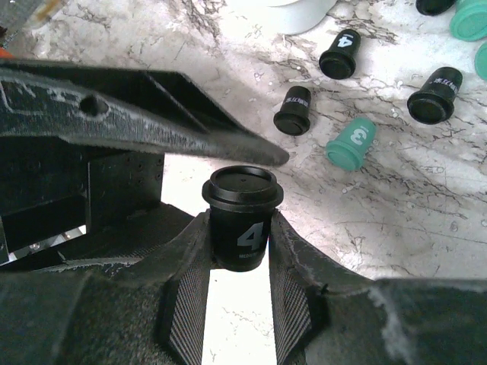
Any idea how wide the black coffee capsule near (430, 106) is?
~1.3 inches
